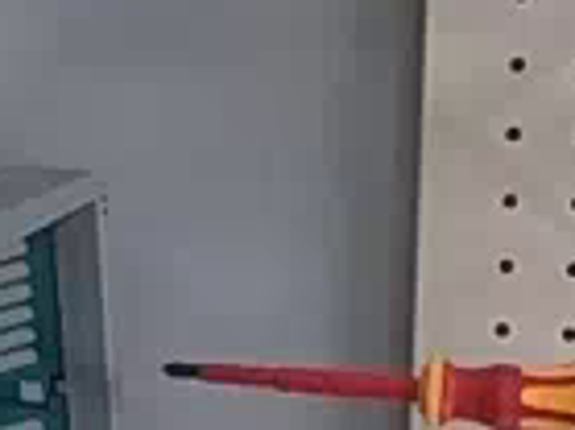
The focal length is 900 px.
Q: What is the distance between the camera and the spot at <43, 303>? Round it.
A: 34 cm.
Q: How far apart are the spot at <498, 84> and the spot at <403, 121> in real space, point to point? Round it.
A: 6 cm.
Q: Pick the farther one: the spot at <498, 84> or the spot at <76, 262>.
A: The spot at <498, 84>.
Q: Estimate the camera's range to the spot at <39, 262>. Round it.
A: 33 cm.
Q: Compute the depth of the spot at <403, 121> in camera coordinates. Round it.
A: 43 cm.
